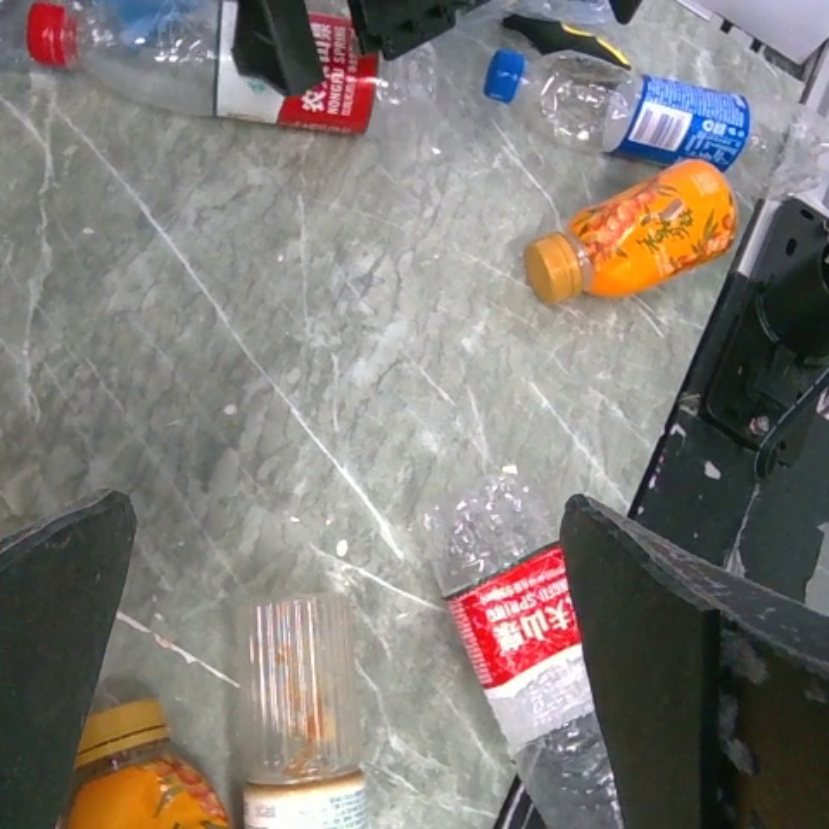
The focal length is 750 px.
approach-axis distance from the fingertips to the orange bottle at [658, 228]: 272 mm
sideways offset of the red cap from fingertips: 178 mm to the left
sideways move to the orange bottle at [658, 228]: 165 mm to the right
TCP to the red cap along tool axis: 349 mm
